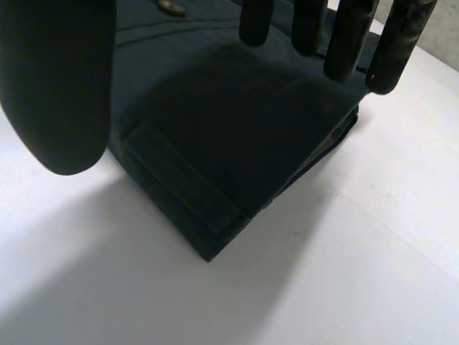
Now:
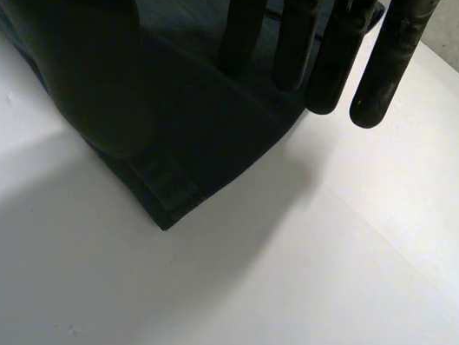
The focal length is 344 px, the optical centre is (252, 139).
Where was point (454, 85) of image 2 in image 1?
out of view
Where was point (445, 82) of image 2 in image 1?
out of view
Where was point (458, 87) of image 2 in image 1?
out of view
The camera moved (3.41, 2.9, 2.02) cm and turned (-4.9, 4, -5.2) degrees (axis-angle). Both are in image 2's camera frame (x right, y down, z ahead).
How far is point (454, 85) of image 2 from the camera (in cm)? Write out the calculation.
Match in image 1: out of view, so can't triangulate
Depth by eye ≈ 55.4 cm
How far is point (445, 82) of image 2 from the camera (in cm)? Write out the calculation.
Match in image 1: out of view, so can't triangulate
Depth by eye ≈ 54.6 cm
